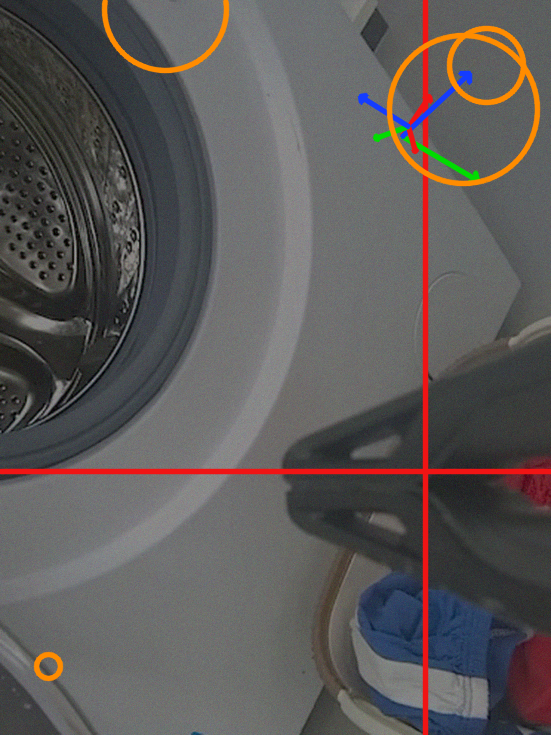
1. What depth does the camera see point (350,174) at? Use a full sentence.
The estimated depth of point (350,174) from the camera is 60.8 centimeters.
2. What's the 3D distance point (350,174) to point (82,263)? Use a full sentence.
Going straight from point (350,174) to point (82,263) covers 40.2 centimeters.
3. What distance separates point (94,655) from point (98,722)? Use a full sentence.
From point (94,655) to point (98,722) it is 5.2 centimeters.
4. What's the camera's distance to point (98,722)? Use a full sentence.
The distance from the camera to point (98,722) is 48.5 centimeters.
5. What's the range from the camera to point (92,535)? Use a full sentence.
The scene depth at point (92,535) is 49.7 centimeters.
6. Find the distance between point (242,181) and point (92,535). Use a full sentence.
The estimated distance from point (92,535) to point (242,181) is 28.4 centimeters.
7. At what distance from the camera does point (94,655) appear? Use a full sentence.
By my estimate, point (94,655) is 48.0 centimeters from the camera.
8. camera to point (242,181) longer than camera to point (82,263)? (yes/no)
no
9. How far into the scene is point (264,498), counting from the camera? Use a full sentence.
The scene depth at point (264,498) is 56.6 centimeters.
